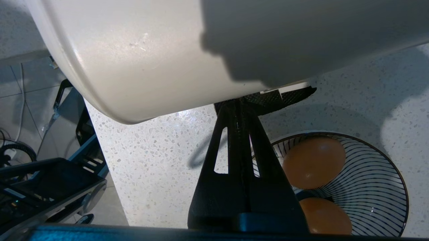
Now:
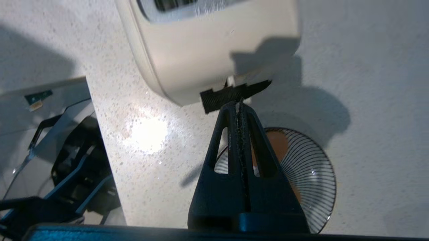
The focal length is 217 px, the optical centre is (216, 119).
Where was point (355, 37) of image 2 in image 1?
out of view
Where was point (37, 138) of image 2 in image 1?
[60, 98]
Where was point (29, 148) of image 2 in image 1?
[54, 107]
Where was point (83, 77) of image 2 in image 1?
hidden
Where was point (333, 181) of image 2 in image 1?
[403, 210]
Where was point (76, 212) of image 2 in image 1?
[98, 176]
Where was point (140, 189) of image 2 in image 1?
[144, 191]
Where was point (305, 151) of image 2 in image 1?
[366, 164]
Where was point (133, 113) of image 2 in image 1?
hidden
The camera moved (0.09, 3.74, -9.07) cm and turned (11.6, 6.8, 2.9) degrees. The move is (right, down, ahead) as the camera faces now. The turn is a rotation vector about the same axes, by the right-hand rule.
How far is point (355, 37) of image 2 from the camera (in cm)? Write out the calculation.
Match in image 1: out of view, so can't triangulate
Depth ≈ 32.3 cm
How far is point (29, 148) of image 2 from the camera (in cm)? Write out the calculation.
Match in image 1: (54, 107)
Lens distortion: small
With the camera's turn undone = (54, 107) rotated by (-11.6, -6.8, -2.9) degrees = (8, 162)
Shift in x = 8 - 29 = -21 px
Pixels from centre = 8 - 216 = -208 px
Depth = (focal length * move right - pixels from centre * move ahead) / shift = (217 * 0.09 - (-208) * (-9.07)) / (-21) = (19.53 - 1886.56) / (-21) = -1867.03 / (-21) = 88.9 cm
